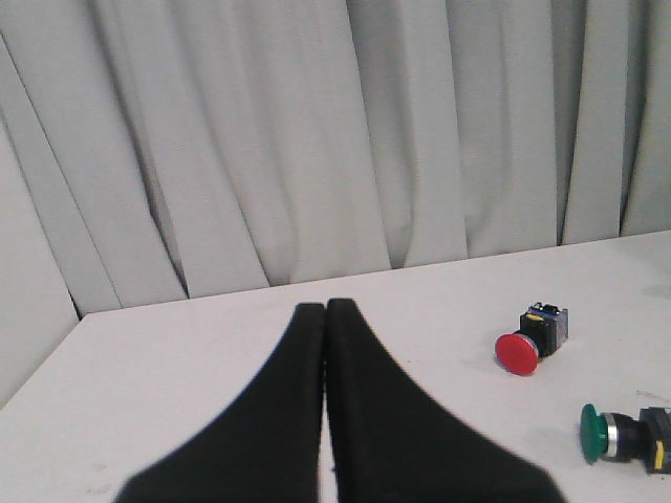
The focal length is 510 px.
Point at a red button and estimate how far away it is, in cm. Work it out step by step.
Position in the image: (516, 350)
Edge pixels: (496, 354), (537, 354)
Size in pixels = 537 − 496 = 41 px
True size ≈ 3.9 cm
Distance = focal length × true size / size in pixels = 510 × 3.9 / 41 = 48.5 cm
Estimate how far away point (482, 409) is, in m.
0.46
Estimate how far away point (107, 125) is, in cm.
62.0
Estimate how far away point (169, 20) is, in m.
0.57
